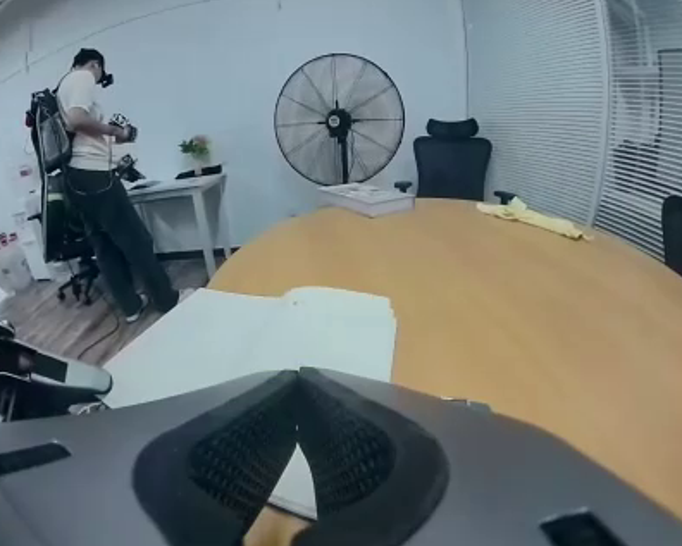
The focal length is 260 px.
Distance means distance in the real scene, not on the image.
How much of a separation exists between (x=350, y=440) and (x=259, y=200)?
210.1 centimetres

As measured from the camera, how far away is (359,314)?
0.998 ft

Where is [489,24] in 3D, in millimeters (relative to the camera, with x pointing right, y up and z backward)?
(1038, 1531, -1143)

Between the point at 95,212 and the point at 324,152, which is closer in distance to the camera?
the point at 95,212

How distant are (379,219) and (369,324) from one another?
408mm

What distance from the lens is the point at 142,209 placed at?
5.960ft

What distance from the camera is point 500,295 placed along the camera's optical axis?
1.158 feet

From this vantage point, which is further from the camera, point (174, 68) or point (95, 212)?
point (174, 68)

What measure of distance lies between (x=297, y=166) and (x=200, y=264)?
1238mm

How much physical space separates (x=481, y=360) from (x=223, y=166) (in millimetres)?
2072

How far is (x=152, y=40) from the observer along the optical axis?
1.18 m

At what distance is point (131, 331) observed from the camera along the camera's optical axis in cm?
124.9

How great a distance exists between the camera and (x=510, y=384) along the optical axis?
0.737ft

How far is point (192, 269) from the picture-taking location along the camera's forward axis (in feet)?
6.32

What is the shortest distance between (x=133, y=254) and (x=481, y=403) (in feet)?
5.25

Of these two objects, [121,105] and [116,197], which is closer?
[116,197]

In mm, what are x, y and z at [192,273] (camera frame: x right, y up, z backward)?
(-1187, -23, -1880)

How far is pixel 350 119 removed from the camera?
1.35m

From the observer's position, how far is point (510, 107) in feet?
4.15

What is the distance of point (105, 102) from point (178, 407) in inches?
102.70

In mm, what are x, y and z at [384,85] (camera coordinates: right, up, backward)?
(265, 991, -1185)

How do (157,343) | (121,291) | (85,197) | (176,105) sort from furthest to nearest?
(176,105) → (121,291) → (85,197) → (157,343)

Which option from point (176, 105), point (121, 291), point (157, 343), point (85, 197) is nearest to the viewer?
point (157, 343)
